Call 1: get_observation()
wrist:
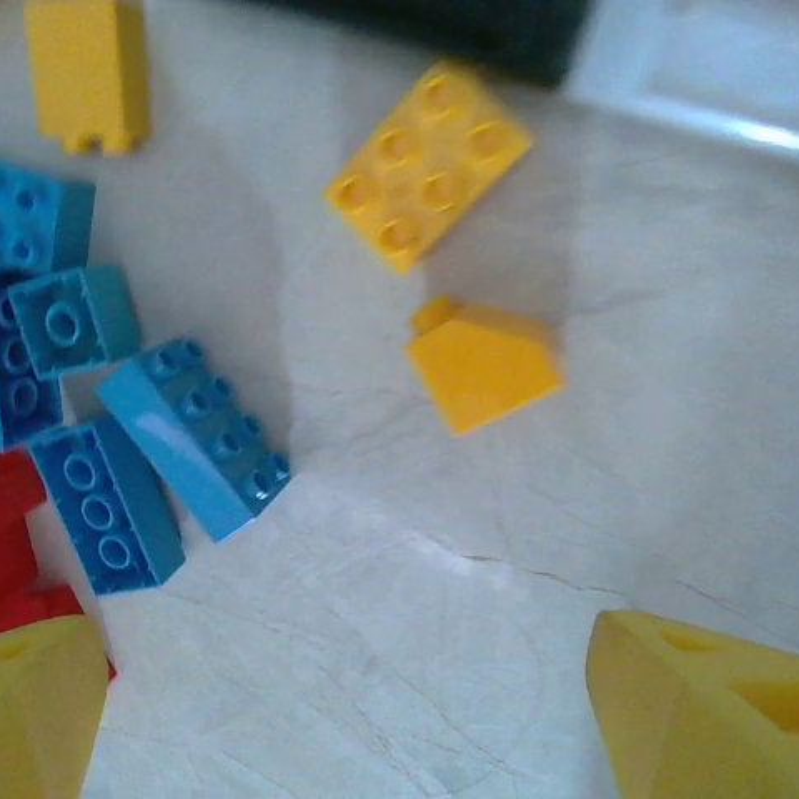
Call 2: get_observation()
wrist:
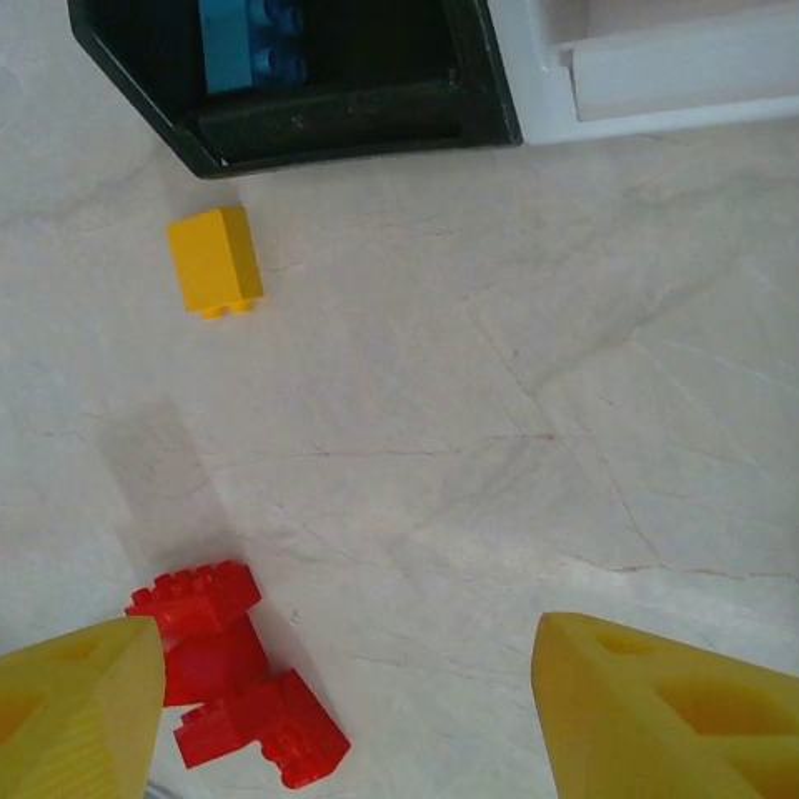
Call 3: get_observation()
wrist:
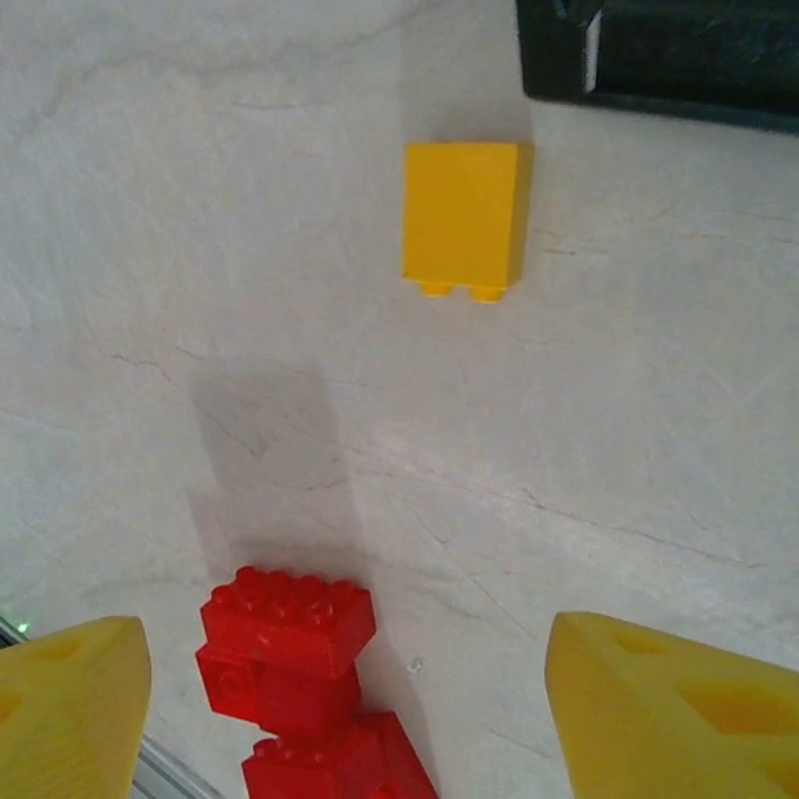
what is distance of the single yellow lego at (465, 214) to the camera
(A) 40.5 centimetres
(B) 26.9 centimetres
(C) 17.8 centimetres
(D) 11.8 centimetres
(C)
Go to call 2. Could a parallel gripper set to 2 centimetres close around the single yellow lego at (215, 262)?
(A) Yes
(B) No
(B)
